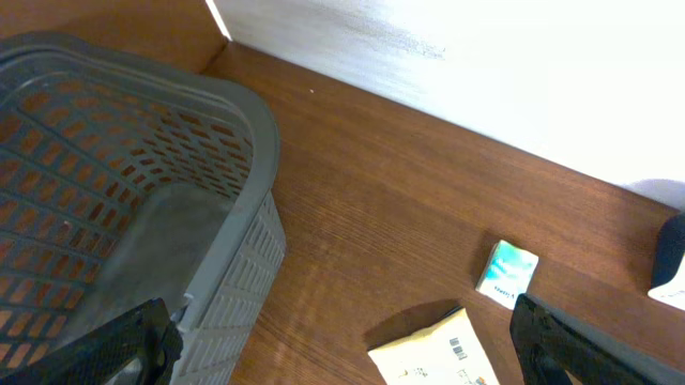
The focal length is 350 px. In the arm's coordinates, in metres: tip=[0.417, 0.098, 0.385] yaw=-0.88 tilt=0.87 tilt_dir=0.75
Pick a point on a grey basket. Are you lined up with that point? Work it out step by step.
Grey basket: at (139, 140)
Going straight down, the gripper lands at: (360, 338)
Gap right in the image ≈ -0.272 m
Gap up in the image ≈ 0.221 m
Image right, in the arm's axes = (cos(yaw), sin(yaw)) = (cos(-0.88), sin(-0.88)) = (0.637, -0.771)
Image up, in the arm's axes = (-sin(yaw), cos(yaw)) = (0.771, 0.637)
Move = gap right * image right + gap up * image up = -0.272 * (0.637, -0.771) + 0.221 * (0.771, 0.637) = (-0.003, 0.350) m
New position = tip + move = (0.417, 0.098) + (-0.003, 0.350) = (0.414, 0.448) m
Length of the move = sqrt((-0.003)^2 + 0.350^2) = 0.350 m
Lined up (within 0.02 m)? 0.350 >= 0.02, so no
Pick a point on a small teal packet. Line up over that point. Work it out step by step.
Small teal packet: at (512, 262)
Going straight down, the gripper lands at: (360, 338)
Gap right in the image ≈ 0.202 m
Gap up in the image ≈ 0.094 m
Image right, in the arm's axes = (cos(yaw), sin(yaw)) = (cos(-0.88), sin(-0.88)) = (0.637, -0.771)
Image up, in the arm's axes = (-sin(yaw), cos(yaw)) = (0.771, 0.637)
Move = gap right * image right + gap up * image up = 0.202 * (0.637, -0.771) + 0.094 * (0.771, 0.637) = (0.201, -0.096) m
New position = tip + move = (0.417, 0.098) + (0.201, -0.096) = (0.618, 0.002) m
Length of the move = sqrt(0.201^2 + (-0.096)^2) = 0.223 m
Already lined up (within 0.02 m)? 0.223 >= 0.02, so no
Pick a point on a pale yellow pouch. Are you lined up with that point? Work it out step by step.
Pale yellow pouch: at (439, 356)
Going straight down, the gripper lands at: (360, 338)
Gap right in the image ≈ 0.096 m
Gap up in the image ≈ -0.021 m
Image right, in the arm's axes = (cos(yaw), sin(yaw)) = (cos(-0.88), sin(-0.88)) = (0.637, -0.771)
Image up, in the arm's axes = (-sin(yaw), cos(yaw)) = (0.771, 0.637)
Move = gap right * image right + gap up * image up = 0.096 * (0.637, -0.771) + (-0.021) * (0.771, 0.637) = (0.045, -0.087) m
New position = tip + move = (0.417, 0.098) + (0.045, -0.087) = (0.462, 0.011) m
Length of the move = sqrt(0.045^2 + (-0.087)^2) = 0.098 m
Lined up (within 0.02 m)? 0.098 >= 0.02, so no
